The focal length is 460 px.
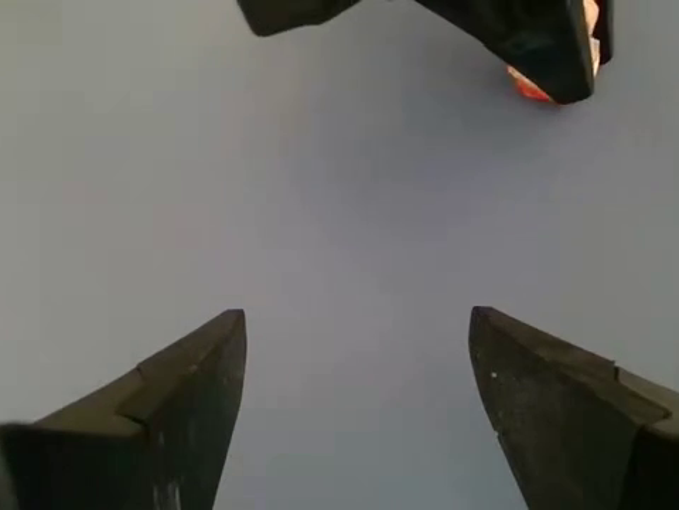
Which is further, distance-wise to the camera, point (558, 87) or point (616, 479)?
point (558, 87)

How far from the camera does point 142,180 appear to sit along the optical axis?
188 millimetres

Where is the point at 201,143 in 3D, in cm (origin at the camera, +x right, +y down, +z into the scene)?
(-5.9, -4.7, 19.2)

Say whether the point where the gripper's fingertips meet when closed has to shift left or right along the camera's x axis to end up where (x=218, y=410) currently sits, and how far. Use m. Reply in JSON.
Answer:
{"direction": "left", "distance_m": 0.026}

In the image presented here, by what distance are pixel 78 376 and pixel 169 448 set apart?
116 millimetres

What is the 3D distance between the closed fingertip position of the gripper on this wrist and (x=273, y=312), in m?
0.06

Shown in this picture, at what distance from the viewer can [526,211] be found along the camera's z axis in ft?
0.54

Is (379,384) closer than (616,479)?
No

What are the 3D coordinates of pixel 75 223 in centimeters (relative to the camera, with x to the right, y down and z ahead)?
(-10.9, -1.3, 18.3)

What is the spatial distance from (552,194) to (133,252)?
15.7cm

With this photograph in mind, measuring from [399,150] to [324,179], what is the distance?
31mm

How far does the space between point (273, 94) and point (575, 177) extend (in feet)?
0.41

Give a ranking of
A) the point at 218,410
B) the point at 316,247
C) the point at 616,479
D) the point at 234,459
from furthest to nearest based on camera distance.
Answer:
the point at 316,247 → the point at 234,459 → the point at 218,410 → the point at 616,479

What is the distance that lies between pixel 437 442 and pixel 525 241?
0.07 meters

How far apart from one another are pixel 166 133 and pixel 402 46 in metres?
0.11

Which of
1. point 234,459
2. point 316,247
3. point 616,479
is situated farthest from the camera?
point 316,247

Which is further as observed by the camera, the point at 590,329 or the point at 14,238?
the point at 14,238

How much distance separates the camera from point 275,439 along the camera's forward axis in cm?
14.3

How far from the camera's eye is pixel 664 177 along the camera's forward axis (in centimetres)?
16.5

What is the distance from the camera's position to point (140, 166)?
0.19 meters

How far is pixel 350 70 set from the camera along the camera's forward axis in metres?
0.20

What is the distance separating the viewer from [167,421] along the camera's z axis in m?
0.06

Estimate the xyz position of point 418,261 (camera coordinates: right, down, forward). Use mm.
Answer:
(27, 2, 162)

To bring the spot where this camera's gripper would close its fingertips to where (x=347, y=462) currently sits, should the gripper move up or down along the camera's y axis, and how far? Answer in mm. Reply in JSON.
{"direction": "down", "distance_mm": 44}

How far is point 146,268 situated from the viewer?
0.17 meters

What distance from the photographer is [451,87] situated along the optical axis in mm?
189

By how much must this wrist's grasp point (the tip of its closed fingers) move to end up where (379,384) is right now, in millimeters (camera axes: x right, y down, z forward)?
(9, 23, 37)
